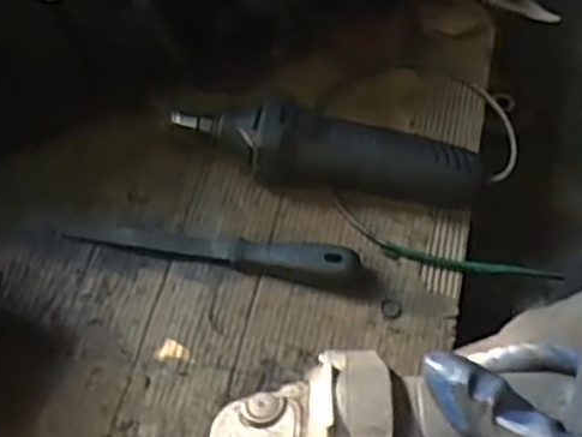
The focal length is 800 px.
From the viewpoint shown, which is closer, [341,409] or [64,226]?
[341,409]

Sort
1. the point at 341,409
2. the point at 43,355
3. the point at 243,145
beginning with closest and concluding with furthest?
the point at 341,409 → the point at 43,355 → the point at 243,145

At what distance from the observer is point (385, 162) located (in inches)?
27.75

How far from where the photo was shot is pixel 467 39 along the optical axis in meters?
0.823

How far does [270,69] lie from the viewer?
0.792 metres

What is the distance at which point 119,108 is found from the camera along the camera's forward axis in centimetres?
75.4

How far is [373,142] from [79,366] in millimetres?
306

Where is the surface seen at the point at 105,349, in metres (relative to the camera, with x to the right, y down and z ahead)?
(-0.149, 0.105, 0.649)

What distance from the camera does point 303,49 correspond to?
80.1 centimetres

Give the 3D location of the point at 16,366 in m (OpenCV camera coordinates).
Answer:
(-0.208, 0.112, 0.617)

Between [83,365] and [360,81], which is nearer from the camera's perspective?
[83,365]

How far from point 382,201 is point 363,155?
0.051m

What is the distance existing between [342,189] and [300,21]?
0.183 m

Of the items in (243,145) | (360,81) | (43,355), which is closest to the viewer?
(43,355)

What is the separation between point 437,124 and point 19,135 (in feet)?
1.272

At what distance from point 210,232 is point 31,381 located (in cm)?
19.1

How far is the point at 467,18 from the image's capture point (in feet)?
2.705

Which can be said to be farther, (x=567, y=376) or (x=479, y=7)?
(x=479, y=7)

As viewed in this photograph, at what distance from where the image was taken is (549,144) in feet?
3.015

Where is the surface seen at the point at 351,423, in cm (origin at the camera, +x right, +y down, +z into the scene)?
(2.5, 8.7, 34.0)

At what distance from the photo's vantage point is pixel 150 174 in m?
0.739

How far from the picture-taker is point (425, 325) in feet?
2.169

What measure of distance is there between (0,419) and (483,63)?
1.848 feet
